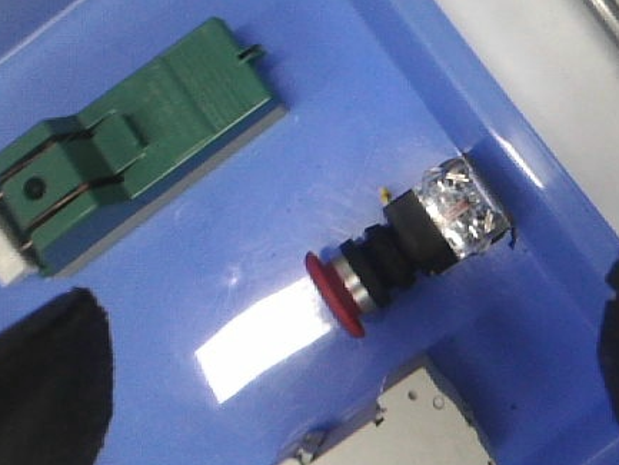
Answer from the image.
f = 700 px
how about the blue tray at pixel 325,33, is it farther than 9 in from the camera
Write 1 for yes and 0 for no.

1

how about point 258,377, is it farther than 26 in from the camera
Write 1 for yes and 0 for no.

0

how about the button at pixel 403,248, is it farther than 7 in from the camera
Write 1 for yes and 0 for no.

1

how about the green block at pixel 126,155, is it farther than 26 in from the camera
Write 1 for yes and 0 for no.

0

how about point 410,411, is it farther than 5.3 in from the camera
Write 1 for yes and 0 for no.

1

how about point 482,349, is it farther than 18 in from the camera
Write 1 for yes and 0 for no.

0

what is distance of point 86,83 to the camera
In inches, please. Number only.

12.4

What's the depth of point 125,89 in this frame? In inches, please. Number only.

11.1

